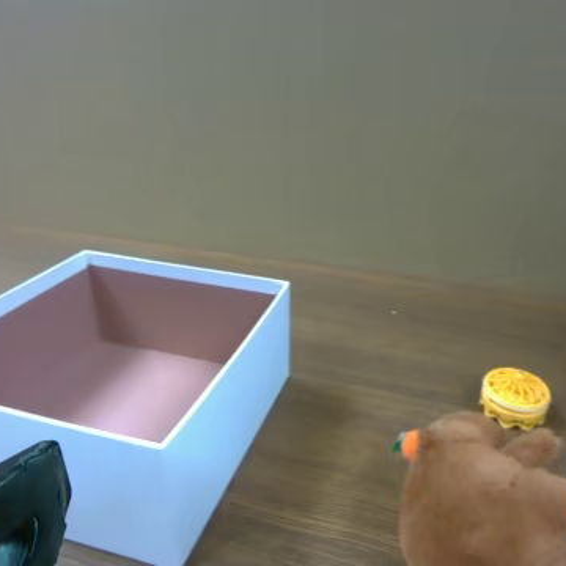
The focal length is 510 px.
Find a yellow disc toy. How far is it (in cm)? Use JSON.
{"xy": [513, 390], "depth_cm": 39.4}
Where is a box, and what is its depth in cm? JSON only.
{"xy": [118, 360], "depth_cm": 45.0}
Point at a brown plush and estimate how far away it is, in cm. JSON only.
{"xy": [485, 508], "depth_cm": 23.2}
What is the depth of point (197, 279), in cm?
42.0
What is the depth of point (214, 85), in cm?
60.1
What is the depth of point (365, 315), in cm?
54.5
